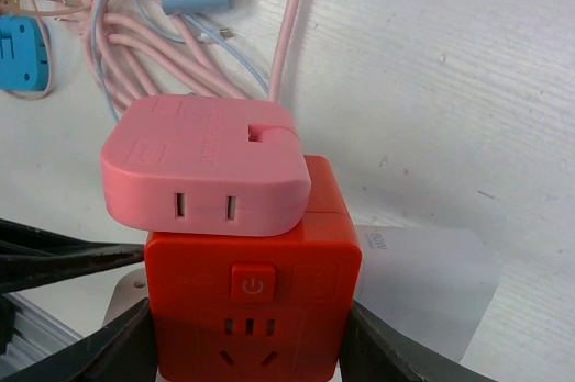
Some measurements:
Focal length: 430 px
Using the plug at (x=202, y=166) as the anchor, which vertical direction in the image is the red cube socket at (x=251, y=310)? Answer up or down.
Down.
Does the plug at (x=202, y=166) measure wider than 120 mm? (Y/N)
N.
